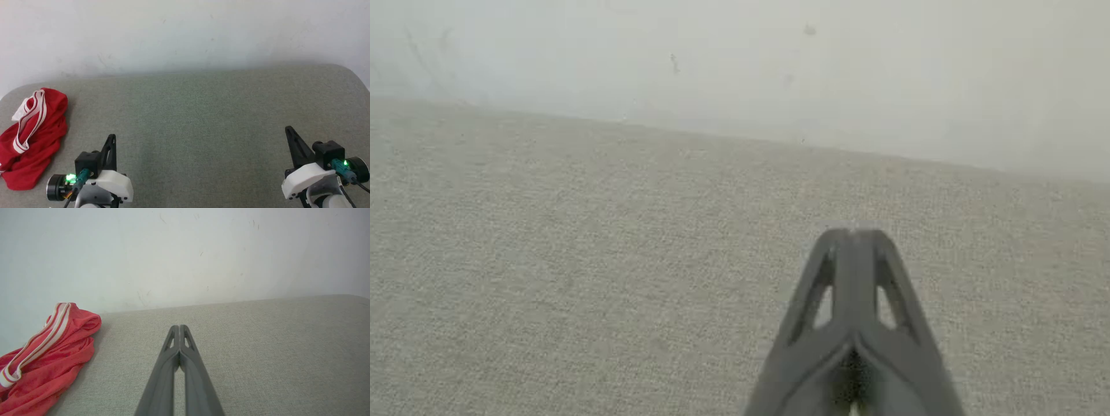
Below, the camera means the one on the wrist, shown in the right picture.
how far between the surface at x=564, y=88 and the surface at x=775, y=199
Estimated: 13.0 inches.
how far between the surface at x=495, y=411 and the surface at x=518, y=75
Estimated: 17.4 inches.
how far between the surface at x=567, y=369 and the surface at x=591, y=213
Estimated: 4.4 inches.
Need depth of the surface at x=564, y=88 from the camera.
Roughly 24.7 inches from the viewpoint.
